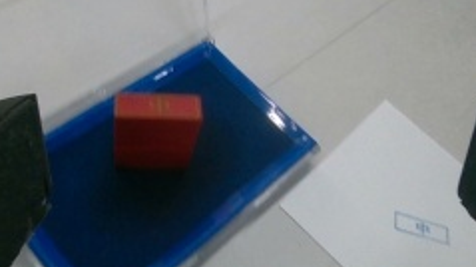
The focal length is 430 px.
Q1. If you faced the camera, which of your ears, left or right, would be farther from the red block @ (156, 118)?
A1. Left

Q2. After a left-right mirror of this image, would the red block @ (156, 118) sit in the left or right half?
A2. Right

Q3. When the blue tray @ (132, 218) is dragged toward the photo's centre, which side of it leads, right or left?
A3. Right

